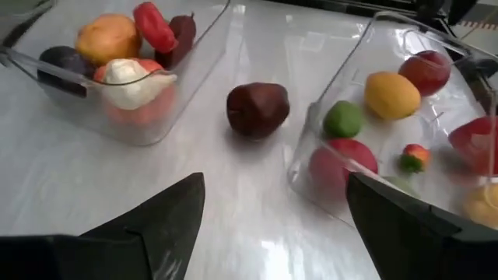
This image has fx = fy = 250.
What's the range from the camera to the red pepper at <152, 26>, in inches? Approximately 11.7 inches.
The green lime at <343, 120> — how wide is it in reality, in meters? Approximately 0.045 meters.
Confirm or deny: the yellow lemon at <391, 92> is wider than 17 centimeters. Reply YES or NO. NO.
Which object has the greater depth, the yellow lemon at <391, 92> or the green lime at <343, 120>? The yellow lemon.
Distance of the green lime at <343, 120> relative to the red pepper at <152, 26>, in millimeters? Approximately 247 millimeters.
